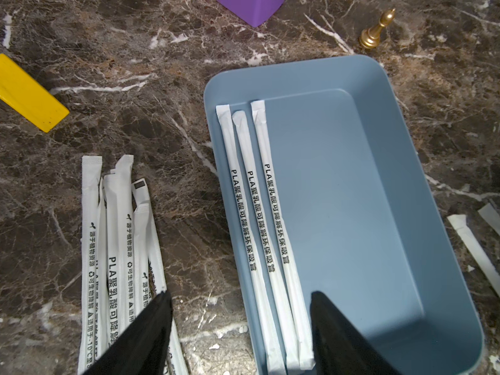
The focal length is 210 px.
What advance is still needed to bring the fingertips level with the purple block located at <256, 16> in meters?

0.234 metres

How far laterally do the gripper fingers have to travel to be aligned with the gold pawn in meters?

0.166 metres to the right

Tell me the horizontal and vertical moves to align the end effector with the yellow block located at <2, 77>. Give it in meters.

0.195 metres to the left and 0.082 metres up

How much farther forward along the gripper's pointing direction is the gold pawn than the fingertips in meters?

0.243 metres

To line the hand up with the purple block located at <256, 16>, how far left or right, and how far up or down in meters?

0.024 metres to the right and 0.138 metres up

